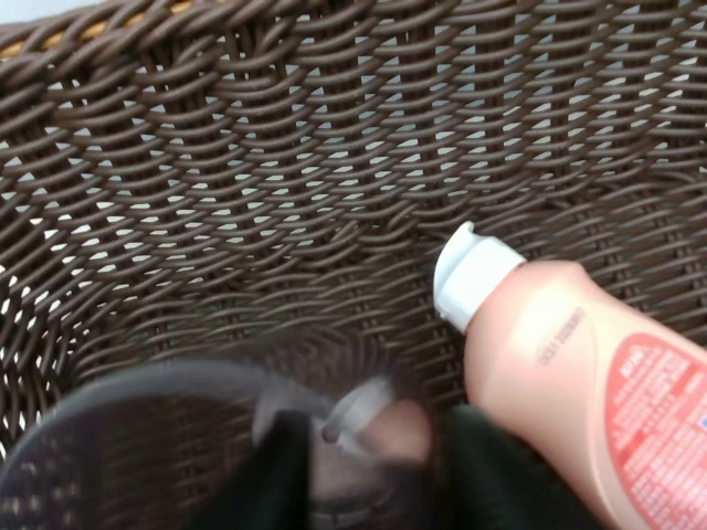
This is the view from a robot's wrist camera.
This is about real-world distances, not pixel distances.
How far do you reckon the point at column 610, row 183 is from the point at column 504, row 509? Roughly is fine.
Roughly 8 in in a straight line.
Does the point at column 504, row 509 or the point at column 610, row 183 sit farther from the camera?
Farther: the point at column 610, row 183
i need the depth for the point at column 13, row 244
Roughly is fine.
9 in.
